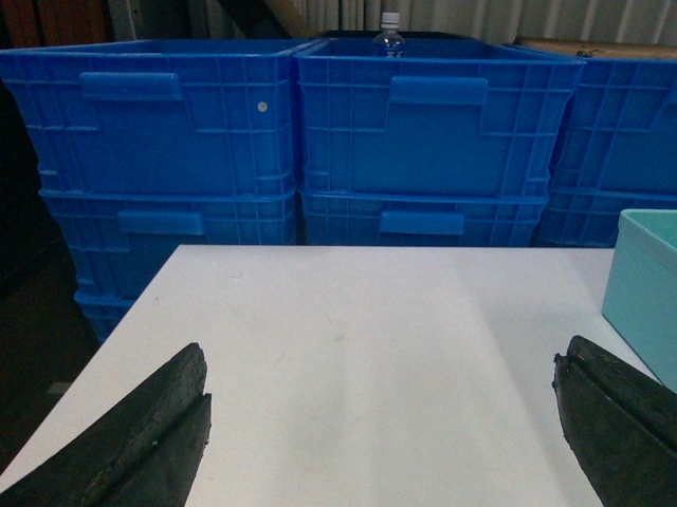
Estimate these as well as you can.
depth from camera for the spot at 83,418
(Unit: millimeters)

304 millimeters

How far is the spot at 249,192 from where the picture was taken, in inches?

20.1 inches

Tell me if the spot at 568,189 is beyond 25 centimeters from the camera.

yep

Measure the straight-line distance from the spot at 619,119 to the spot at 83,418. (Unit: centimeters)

63.0 centimeters

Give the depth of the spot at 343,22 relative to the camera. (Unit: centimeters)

181.5 centimeters

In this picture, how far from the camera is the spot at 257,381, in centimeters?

33.8 centimeters

